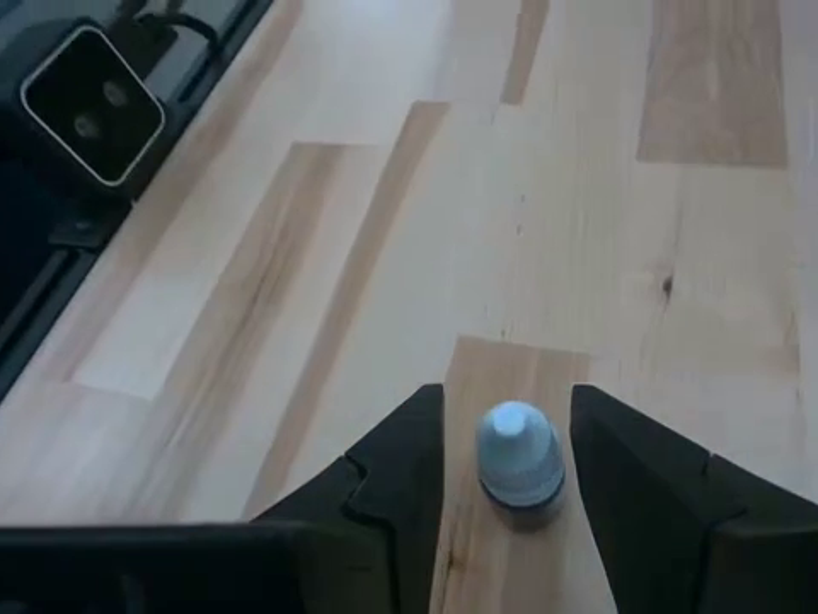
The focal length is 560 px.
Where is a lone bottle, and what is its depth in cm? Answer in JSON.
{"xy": [517, 452], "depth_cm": 9.9}
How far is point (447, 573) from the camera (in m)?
0.130
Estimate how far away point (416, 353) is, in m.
0.162
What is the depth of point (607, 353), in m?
0.152
